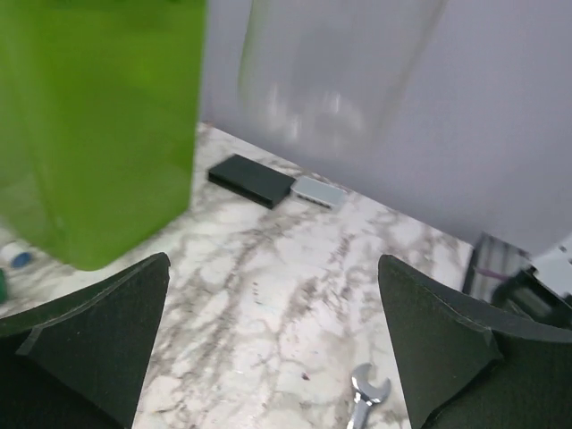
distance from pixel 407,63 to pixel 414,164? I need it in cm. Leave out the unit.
19.7
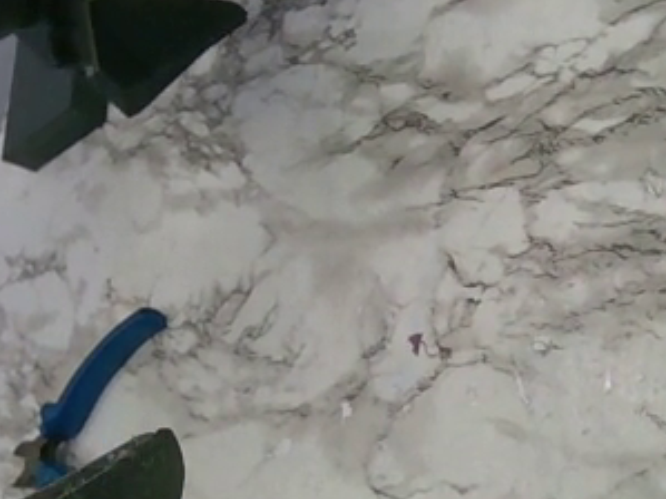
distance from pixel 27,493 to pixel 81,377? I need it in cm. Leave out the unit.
10.1
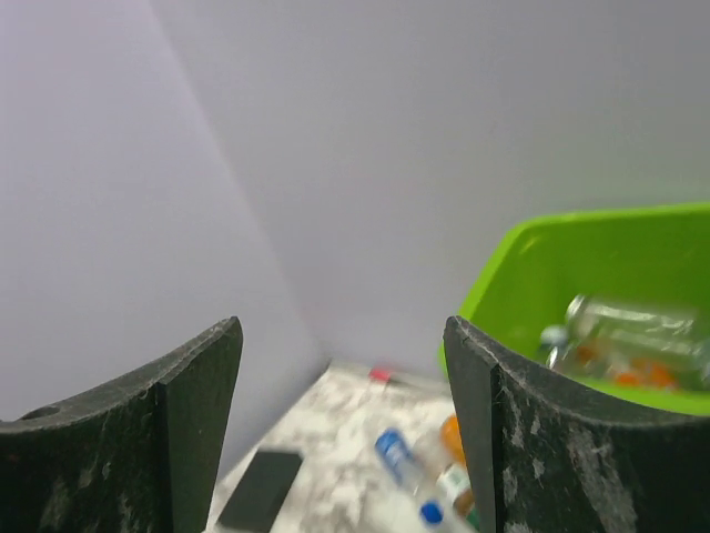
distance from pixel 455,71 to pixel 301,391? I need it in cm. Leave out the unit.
80.5
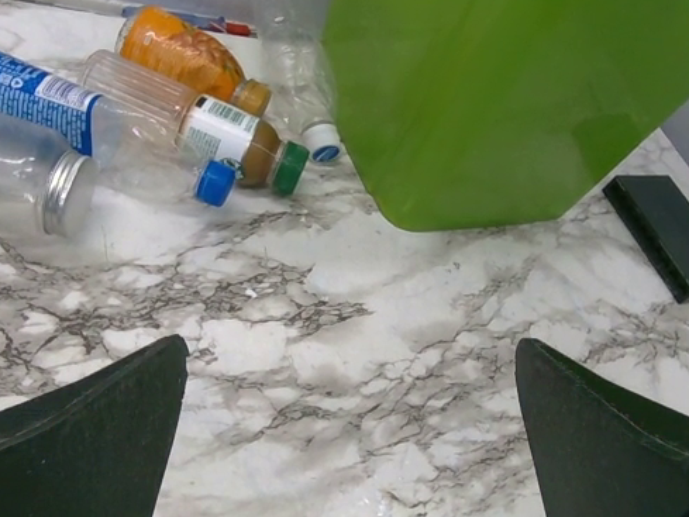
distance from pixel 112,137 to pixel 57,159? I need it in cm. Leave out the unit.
5.1
